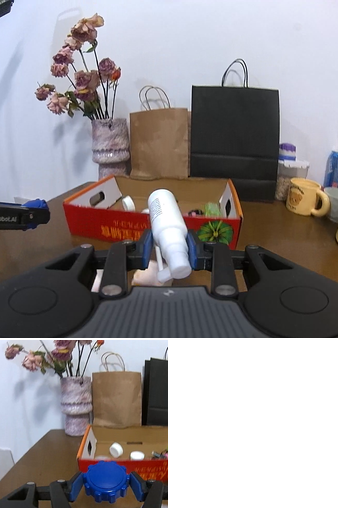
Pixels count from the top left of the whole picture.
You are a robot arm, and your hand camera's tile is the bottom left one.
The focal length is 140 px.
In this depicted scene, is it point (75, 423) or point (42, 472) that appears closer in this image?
point (42, 472)

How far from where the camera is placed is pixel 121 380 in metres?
0.54

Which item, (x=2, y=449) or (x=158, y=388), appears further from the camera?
(x=2, y=449)

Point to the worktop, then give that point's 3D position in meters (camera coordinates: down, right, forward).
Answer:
[41,457], at (0.103, -0.139, 0.433)

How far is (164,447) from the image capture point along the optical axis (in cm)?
43.8

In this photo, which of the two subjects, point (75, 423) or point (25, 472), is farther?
point (75, 423)

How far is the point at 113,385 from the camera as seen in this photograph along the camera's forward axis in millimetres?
554

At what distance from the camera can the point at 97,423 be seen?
0.60m

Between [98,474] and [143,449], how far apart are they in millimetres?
354

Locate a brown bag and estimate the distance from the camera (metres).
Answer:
(117,398), 0.556 metres

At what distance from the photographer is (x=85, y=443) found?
14.32 inches

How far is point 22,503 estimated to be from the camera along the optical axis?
64 millimetres

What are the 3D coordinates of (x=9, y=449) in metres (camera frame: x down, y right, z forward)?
(0.151, -0.508, 0.842)

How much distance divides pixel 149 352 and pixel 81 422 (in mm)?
434

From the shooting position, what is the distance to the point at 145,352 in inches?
20.91

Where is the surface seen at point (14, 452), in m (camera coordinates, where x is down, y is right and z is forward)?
(0.171, -0.463, 0.839)

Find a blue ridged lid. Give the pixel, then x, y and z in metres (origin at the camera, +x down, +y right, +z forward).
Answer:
(105, 483), at (0.058, 0.020, 0.127)

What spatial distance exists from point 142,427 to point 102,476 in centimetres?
37.8

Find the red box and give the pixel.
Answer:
(145, 466)

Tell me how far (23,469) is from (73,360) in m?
0.49

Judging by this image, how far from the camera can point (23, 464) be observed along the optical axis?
39.7 centimetres
